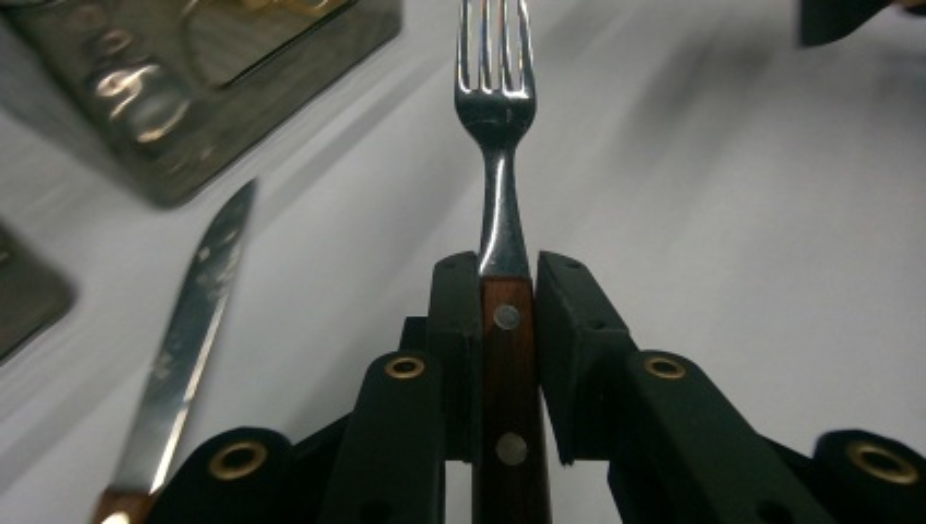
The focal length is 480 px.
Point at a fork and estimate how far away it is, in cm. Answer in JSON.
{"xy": [496, 101], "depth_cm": 13.1}
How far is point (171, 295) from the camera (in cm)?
15.6
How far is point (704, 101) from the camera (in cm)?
23.5
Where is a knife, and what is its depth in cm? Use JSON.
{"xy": [127, 498], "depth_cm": 12.5}
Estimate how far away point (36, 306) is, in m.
0.140
